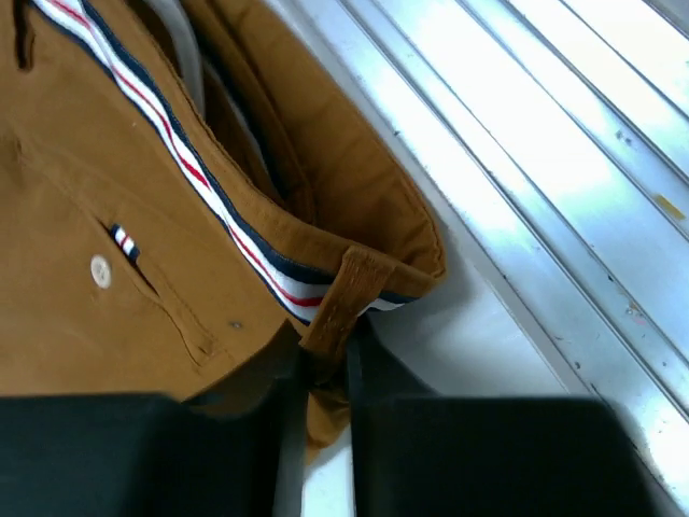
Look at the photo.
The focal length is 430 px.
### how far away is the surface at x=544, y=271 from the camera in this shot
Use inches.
4.8

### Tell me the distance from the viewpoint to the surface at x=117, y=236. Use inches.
7.1

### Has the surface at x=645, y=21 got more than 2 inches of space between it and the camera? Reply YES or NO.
YES

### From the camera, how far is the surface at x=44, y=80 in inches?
7.2

